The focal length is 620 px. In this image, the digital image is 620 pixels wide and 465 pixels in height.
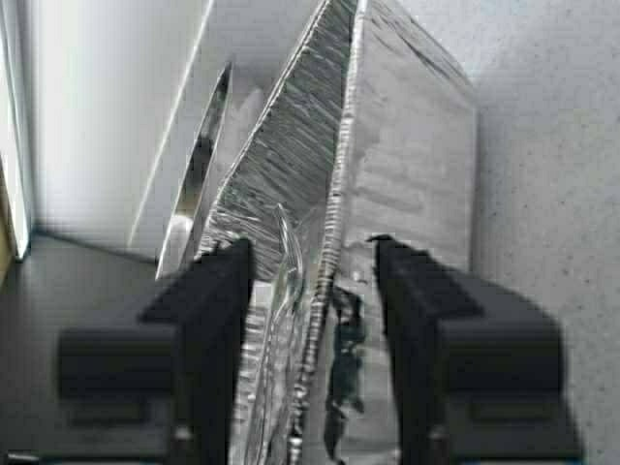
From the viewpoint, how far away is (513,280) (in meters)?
0.222

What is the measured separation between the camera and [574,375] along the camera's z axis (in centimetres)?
17.7

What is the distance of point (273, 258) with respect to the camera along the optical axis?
0.470m

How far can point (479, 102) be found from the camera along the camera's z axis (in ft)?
0.944

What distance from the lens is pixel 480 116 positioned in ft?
0.927
